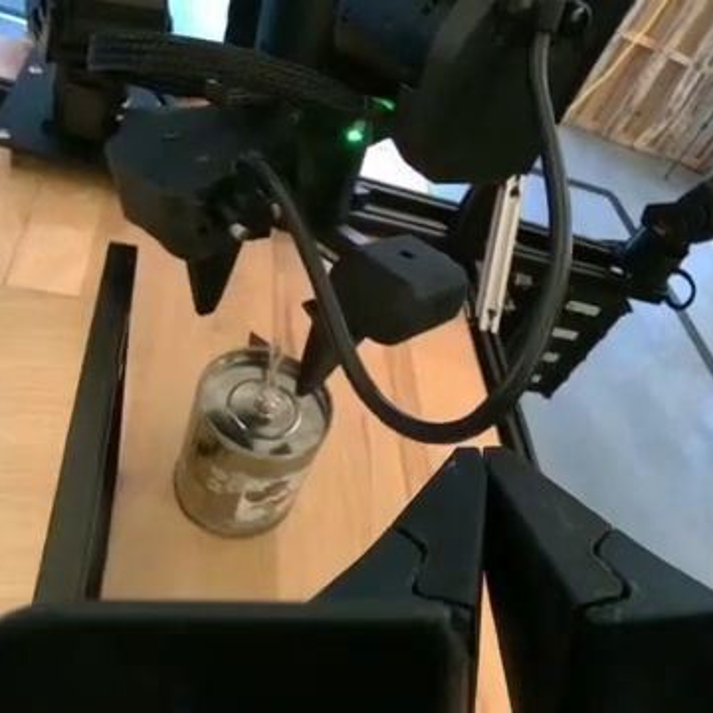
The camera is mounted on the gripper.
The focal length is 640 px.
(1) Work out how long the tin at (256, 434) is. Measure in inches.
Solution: 4.4 inches
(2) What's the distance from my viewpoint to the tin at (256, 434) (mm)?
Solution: 345 millimetres
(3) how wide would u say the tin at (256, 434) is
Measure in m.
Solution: 0.069 metres
